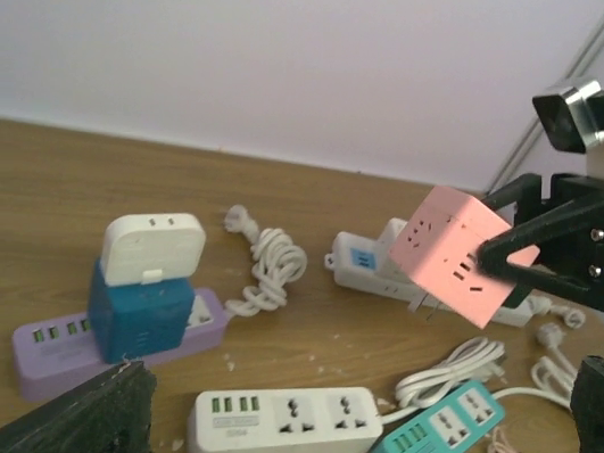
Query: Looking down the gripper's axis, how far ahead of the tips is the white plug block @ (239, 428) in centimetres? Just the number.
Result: 16.9
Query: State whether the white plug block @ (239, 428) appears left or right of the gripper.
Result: left
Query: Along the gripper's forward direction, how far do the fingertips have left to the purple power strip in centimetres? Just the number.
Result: 17.9
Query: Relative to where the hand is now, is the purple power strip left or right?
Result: left
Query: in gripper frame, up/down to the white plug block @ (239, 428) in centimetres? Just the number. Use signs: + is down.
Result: +21.3
